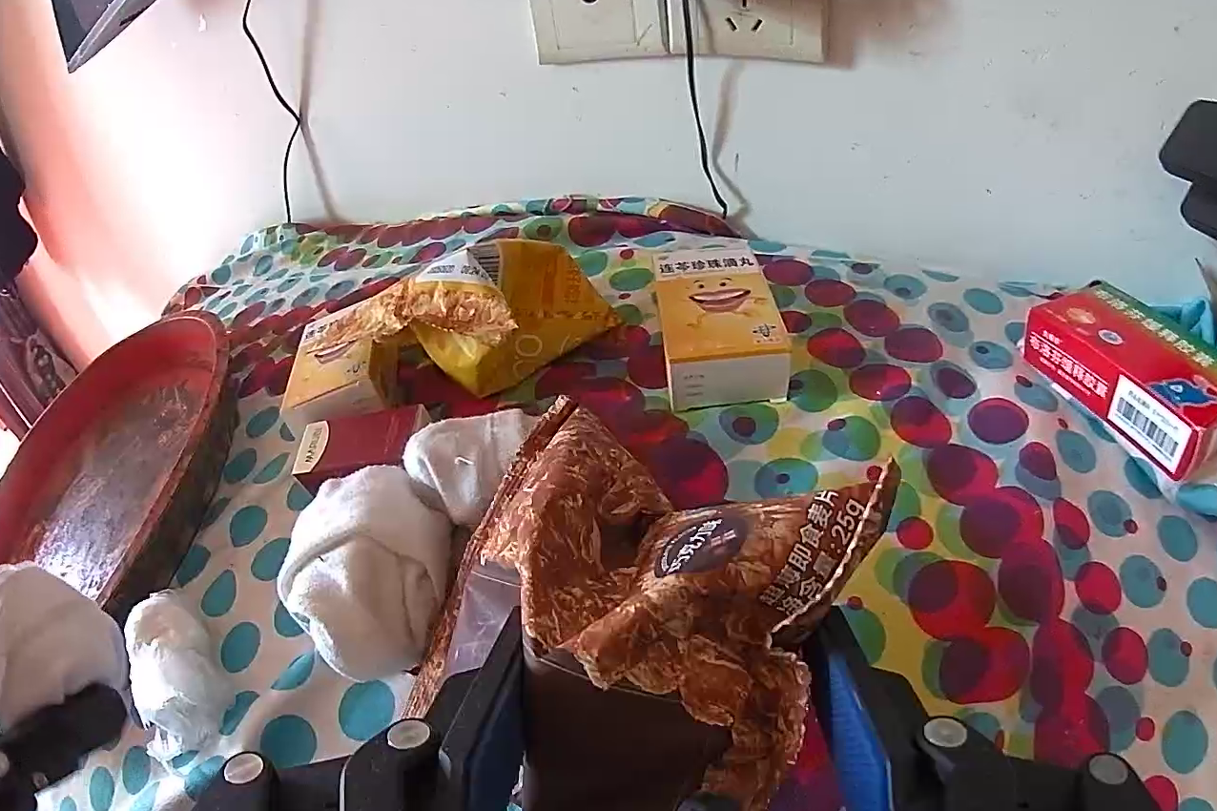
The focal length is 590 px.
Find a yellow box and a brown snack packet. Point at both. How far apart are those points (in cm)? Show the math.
Yellow box: pixel (724, 334), depth ~ 23.7 cm
Brown snack packet: pixel (679, 615), depth ~ 10.0 cm
Offset in the image plane ~ 8.4 cm
Depth offset = 23.7 - 10.0 = 13.7 cm
Distance = sqrt(offset in the image plane**2 + depth offset**2) = sqrt(8.4**2 + 13.7**2) = 16.1 cm
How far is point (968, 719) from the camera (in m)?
0.149
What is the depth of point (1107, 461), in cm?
21.6
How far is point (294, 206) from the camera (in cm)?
44.1
